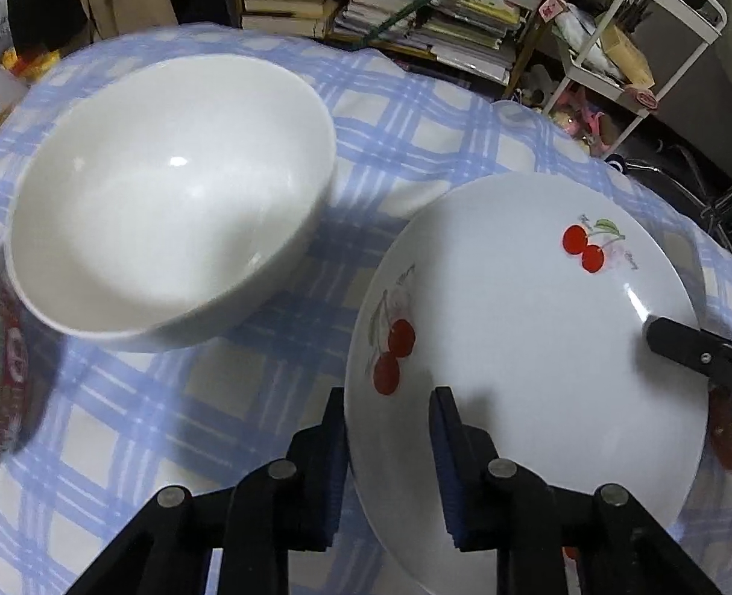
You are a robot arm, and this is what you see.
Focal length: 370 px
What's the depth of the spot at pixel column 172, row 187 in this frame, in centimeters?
It's about 15.6 centimeters away.
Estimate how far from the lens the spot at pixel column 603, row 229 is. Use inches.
The depth is 6.0 inches.
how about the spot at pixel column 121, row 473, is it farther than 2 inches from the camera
Yep
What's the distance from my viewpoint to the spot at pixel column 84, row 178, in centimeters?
Roughly 12.8 centimeters.
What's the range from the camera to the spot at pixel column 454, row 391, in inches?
It's about 5.5 inches away.
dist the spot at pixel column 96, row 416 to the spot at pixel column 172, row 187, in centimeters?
Around 11.1 centimeters.
